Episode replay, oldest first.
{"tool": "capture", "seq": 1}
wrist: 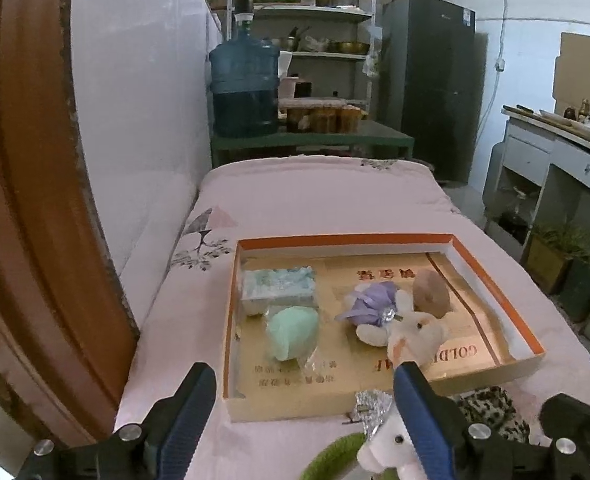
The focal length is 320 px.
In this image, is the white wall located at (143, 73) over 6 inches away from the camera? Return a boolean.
True
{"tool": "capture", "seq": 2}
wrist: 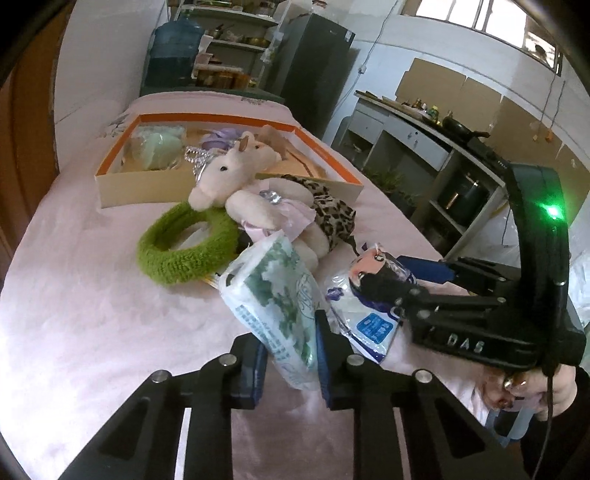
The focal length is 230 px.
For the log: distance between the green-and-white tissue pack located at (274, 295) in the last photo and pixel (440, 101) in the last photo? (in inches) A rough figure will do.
80
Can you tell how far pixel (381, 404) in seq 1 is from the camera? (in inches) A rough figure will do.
7
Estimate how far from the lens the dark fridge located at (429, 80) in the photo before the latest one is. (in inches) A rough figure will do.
77
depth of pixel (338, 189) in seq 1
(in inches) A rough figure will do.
25
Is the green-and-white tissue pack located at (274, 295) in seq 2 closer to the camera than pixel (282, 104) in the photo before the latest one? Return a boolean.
True
